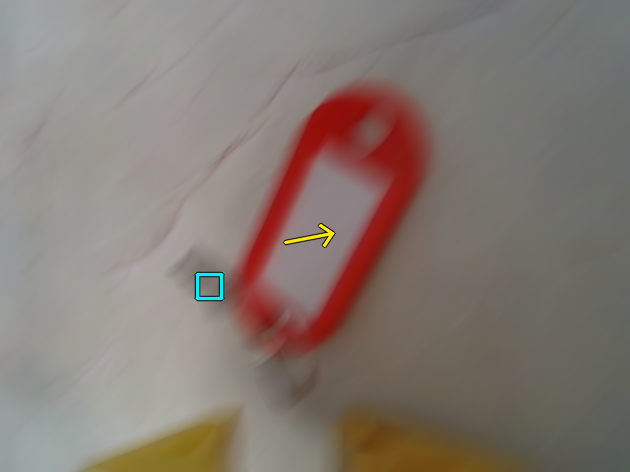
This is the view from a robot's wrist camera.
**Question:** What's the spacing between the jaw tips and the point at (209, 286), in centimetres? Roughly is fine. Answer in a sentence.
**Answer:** The Euclidean distance from the gripper fingertips to the point at (209, 286) is 4 centimeters.

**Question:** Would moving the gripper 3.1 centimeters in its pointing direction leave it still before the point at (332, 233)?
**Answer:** Nope.

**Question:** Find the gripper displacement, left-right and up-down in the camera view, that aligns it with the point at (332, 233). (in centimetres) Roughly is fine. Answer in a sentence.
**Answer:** The alignment correction needed for the point at (332, 233) in the tool frame is 1 centimeter right and 4 centimeters up.

